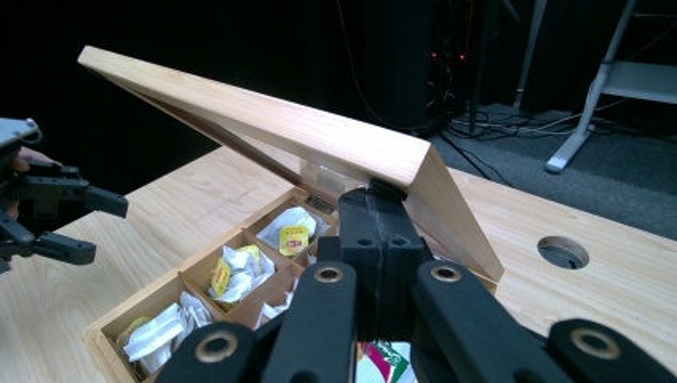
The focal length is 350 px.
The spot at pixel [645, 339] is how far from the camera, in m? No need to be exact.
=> 0.3 m.
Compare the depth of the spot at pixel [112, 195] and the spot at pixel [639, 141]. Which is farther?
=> The spot at pixel [639, 141].
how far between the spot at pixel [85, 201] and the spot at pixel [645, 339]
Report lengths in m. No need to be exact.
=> 0.5 m.
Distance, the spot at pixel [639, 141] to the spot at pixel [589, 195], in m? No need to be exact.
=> 0.6 m.
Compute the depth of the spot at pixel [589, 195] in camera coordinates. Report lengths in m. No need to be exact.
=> 1.4 m.
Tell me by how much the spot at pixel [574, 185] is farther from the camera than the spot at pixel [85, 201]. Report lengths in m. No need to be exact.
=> 1.2 m.
